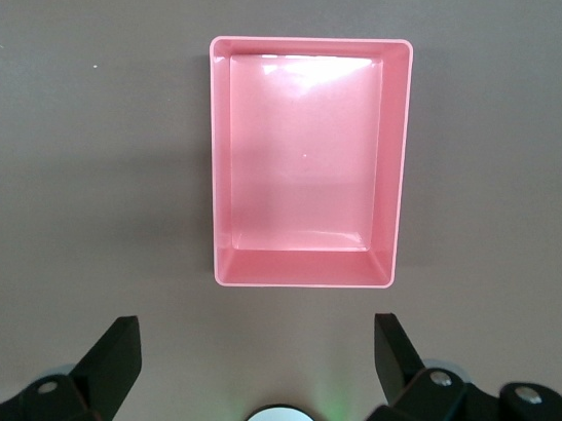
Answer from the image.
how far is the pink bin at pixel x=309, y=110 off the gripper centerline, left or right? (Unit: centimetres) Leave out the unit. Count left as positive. -5.3
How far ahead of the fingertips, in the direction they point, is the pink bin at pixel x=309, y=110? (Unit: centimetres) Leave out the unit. 43.1
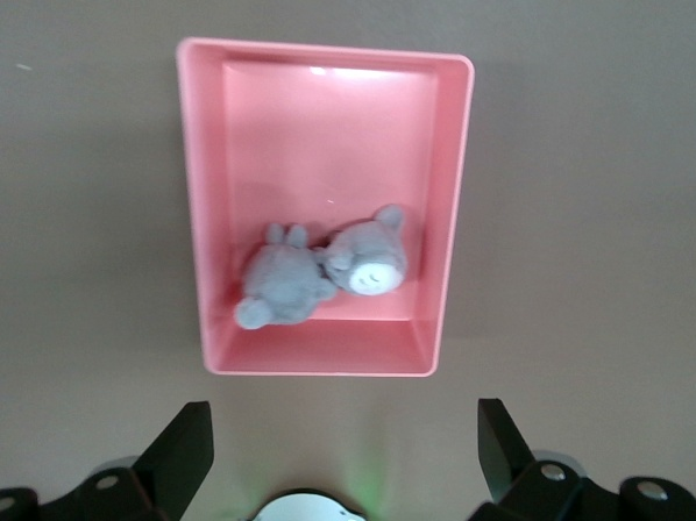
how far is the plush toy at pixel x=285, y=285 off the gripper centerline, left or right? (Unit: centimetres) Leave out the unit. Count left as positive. 8.0
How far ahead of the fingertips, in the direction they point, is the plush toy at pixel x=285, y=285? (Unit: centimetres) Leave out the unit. 31.0
